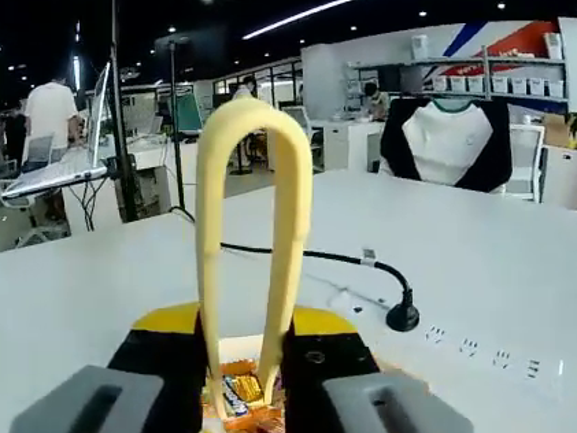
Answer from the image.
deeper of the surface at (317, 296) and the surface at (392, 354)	The surface at (317, 296)
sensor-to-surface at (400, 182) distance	833 mm
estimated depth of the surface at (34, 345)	219 mm
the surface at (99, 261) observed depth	480 mm
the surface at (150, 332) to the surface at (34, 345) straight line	313 mm
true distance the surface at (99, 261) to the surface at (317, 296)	426 mm
